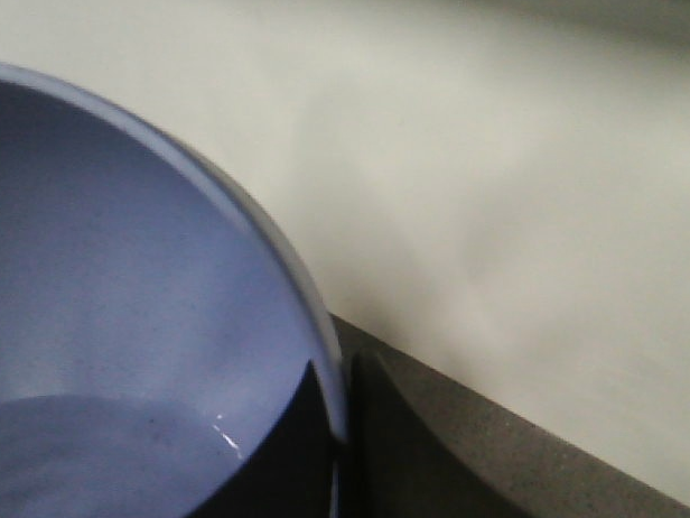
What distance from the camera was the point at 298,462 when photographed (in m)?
0.076

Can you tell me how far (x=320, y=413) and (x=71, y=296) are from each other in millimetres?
92

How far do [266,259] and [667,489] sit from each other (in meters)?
0.371

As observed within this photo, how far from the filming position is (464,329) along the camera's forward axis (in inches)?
15.68

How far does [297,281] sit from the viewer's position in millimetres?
107

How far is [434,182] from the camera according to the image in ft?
1.114

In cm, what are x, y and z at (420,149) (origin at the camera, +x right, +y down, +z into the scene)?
(4.6, -6.6, 33.1)

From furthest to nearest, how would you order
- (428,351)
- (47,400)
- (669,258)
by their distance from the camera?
1. (428,351)
2. (669,258)
3. (47,400)

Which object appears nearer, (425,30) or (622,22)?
(622,22)

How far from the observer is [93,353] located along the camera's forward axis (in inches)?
5.95

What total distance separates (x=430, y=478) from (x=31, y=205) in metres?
0.117

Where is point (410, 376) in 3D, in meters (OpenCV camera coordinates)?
(0.050, 0.089, 0.419)

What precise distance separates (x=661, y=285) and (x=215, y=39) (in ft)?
1.035

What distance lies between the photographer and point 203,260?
0.451 feet

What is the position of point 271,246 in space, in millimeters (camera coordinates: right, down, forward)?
(-14, -2, 106)

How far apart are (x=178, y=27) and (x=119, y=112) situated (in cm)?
32.5

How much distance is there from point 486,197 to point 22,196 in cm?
25.1

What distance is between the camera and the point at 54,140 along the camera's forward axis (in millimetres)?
124

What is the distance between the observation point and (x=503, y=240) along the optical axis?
13.21 inches

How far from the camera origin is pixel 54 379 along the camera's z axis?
15.2 centimetres

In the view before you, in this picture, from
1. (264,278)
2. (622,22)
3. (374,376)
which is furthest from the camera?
(622,22)

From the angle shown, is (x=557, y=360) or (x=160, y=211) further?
(x=557, y=360)

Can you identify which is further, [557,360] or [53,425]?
[557,360]
